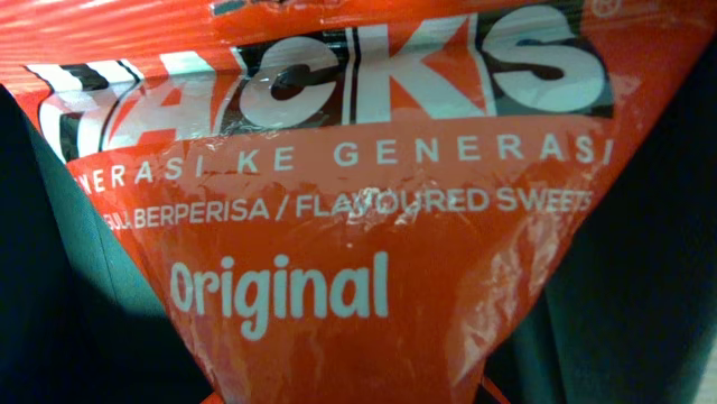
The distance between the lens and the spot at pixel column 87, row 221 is 5.8 inches.
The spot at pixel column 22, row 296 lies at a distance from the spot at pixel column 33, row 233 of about 0.9 inches.
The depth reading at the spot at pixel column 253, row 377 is 2.4 inches.
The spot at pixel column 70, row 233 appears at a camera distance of 5.9 inches.
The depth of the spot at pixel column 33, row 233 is 5.4 inches.
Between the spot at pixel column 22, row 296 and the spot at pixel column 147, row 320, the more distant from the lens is the spot at pixel column 147, row 320.
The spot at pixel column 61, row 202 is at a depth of 5.8 inches.
